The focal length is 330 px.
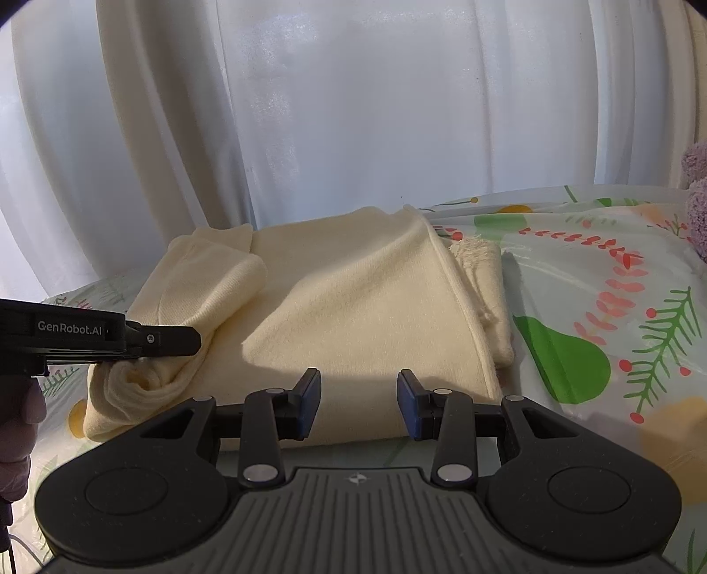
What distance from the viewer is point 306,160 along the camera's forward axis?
15.62 inches

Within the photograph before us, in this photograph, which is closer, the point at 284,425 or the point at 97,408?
the point at 284,425

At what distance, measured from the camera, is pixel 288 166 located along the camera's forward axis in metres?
0.398

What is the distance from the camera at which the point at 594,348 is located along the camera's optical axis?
177 mm

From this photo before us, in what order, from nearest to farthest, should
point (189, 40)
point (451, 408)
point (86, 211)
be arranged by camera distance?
point (451, 408) → point (189, 40) → point (86, 211)

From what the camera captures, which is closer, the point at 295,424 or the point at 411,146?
the point at 295,424

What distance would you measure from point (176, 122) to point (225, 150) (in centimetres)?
8.1

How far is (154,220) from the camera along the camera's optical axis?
407mm

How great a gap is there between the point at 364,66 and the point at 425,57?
75mm

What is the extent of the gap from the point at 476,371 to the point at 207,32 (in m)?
0.451

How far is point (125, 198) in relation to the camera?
0.382 meters

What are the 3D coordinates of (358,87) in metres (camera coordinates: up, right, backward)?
(0.252, 0.004, -0.339)

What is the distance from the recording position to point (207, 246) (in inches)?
11.02

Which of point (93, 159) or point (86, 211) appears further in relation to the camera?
point (86, 211)

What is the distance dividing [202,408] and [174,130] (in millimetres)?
415

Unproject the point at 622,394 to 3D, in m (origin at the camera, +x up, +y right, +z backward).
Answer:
(-0.058, 0.160, -0.142)

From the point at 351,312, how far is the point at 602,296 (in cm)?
19.7

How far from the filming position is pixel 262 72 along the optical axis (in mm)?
314

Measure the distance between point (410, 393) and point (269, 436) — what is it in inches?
2.02

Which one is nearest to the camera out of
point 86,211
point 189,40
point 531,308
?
point 531,308

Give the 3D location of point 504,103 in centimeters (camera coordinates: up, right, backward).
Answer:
(24.9, 19.1, -33.8)

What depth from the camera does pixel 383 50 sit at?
30.7 cm

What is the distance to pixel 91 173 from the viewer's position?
1.142 ft
